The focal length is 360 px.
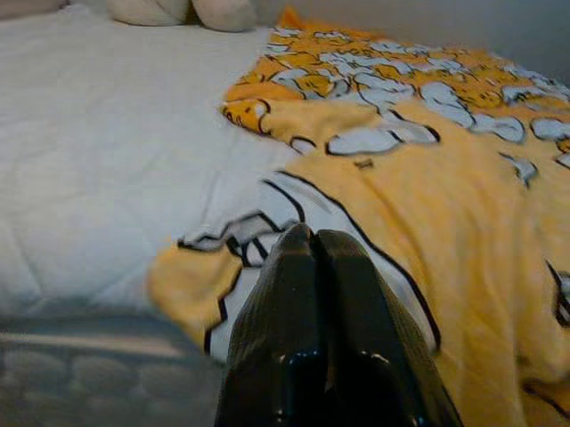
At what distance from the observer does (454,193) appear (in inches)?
13.87

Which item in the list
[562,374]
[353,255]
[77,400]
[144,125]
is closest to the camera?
[353,255]

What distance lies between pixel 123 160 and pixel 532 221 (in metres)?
0.453

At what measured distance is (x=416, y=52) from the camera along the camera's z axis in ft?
3.613

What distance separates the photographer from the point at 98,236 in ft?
1.147

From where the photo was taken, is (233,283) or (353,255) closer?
(353,255)

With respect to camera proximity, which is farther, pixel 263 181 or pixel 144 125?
pixel 144 125

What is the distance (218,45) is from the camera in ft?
3.147

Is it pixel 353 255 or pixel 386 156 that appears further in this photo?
pixel 386 156

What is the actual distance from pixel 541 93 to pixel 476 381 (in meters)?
0.786

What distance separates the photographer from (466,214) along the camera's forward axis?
1.089 feet

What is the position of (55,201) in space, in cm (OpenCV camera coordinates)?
(-23.9, -0.9, 37.6)

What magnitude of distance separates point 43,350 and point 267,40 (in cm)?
98.1

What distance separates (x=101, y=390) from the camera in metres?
0.365

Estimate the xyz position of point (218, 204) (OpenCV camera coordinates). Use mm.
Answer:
(-69, -7, 382)

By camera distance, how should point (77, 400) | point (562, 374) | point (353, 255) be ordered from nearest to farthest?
point (353, 255)
point (562, 374)
point (77, 400)

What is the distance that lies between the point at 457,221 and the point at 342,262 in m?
0.294

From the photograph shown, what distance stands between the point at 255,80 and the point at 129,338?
0.545m

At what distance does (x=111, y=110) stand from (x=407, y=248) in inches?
19.17

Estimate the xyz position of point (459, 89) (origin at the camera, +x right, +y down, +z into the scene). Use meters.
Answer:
(0.387, -0.267, 0.784)

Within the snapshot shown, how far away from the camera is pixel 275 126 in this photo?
51.7cm

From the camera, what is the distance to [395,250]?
0.317 metres

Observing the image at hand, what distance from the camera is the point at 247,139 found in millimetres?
511
